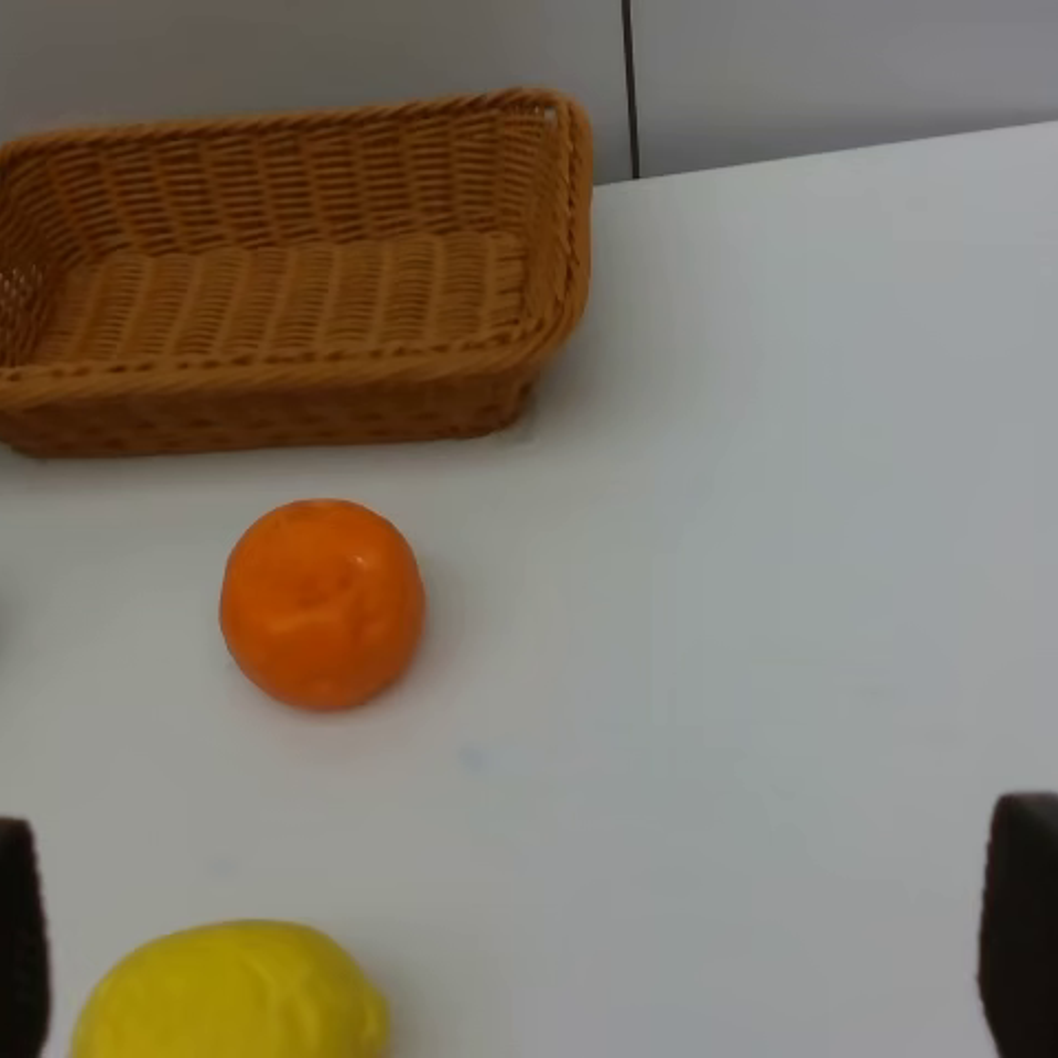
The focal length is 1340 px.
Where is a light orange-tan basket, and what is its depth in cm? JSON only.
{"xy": [241, 289], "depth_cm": 65.2}
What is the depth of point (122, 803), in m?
0.457
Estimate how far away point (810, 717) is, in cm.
44.8
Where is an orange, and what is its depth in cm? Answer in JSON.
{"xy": [322, 605], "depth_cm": 44.5}
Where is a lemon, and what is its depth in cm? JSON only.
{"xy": [232, 992], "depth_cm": 34.5}
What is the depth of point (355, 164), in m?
0.642
